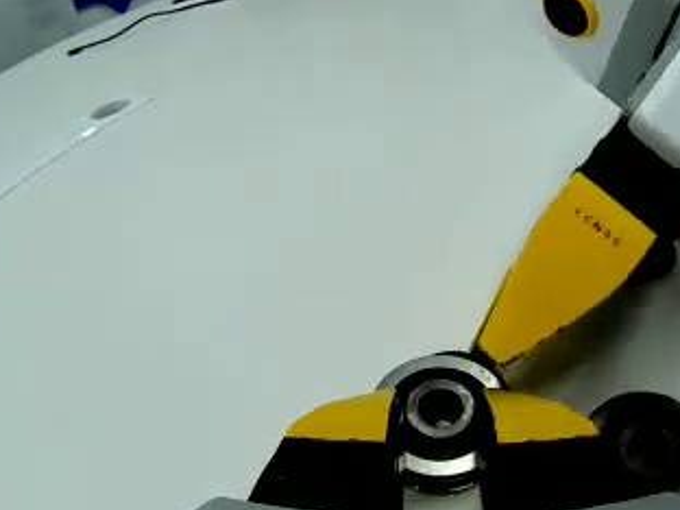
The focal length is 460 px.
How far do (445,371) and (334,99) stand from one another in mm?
256

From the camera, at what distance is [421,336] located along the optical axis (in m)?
0.17

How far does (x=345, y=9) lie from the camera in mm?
547

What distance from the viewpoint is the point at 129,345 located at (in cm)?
18.4

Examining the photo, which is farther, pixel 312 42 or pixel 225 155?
pixel 312 42

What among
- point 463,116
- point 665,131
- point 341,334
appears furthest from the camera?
point 463,116

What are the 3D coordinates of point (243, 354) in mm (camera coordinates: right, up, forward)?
(-38, -39, 175)

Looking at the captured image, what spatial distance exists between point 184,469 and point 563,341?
0.466 ft

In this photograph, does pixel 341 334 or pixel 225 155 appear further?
pixel 225 155

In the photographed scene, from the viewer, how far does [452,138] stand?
0.882 feet

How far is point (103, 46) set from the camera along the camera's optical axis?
0.63m

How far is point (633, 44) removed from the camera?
135mm

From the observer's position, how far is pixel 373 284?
7.54 inches

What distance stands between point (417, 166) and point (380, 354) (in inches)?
4.85

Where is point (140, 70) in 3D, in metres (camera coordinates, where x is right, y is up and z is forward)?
(-0.241, 0.199, 0.474)

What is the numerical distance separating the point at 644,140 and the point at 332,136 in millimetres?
217

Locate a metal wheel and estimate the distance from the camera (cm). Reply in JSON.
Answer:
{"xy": [441, 408], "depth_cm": 12.4}

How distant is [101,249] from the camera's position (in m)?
0.23
